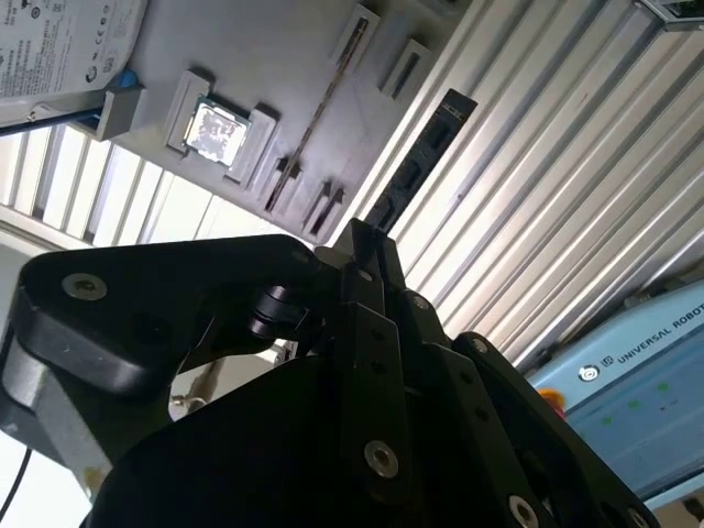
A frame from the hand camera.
### The ribbed metal table seen at [572, 198]: how much farther than the ram seen at [426, 152]?
18.3 cm.

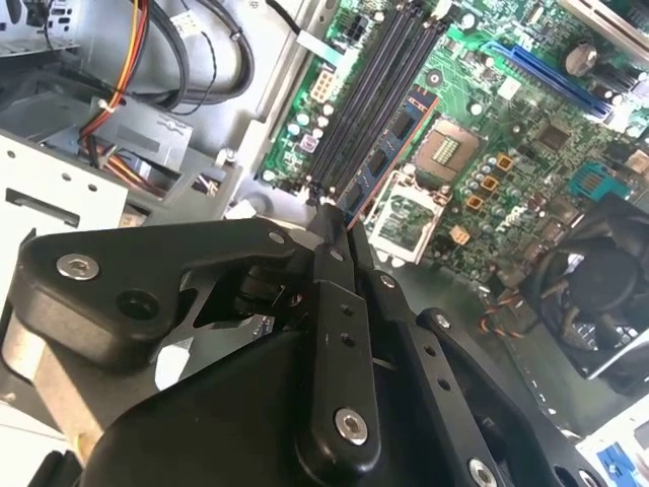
### The ram seen at [389, 142]: how much farther than pixel [217, 421]?
8.4 cm.

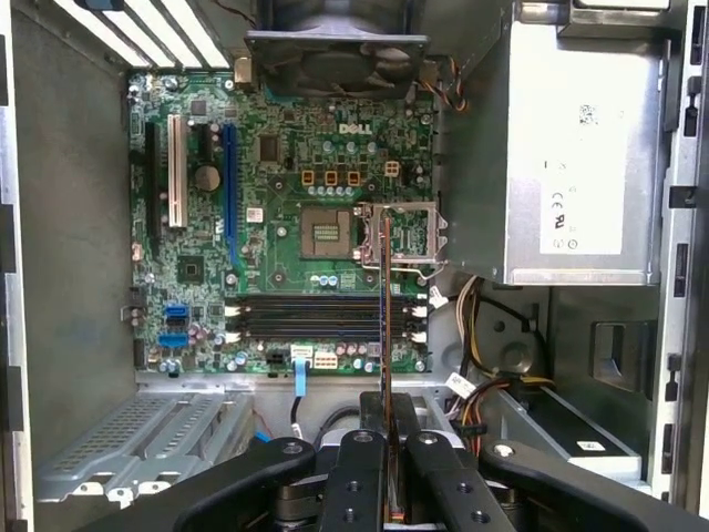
### Pixel [166, 137]: how much farther than pixel [219, 37]?
6.2 cm.

